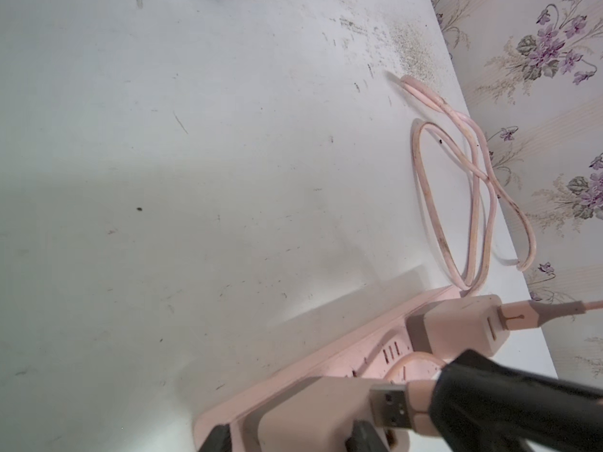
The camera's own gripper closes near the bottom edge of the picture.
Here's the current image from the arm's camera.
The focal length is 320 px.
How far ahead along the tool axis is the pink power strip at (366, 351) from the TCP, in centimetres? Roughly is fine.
About 7 centimetres, forward only.

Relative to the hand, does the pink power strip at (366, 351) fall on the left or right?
For the pink power strip at (366, 351), it's right.

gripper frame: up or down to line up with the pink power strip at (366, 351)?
Move down.

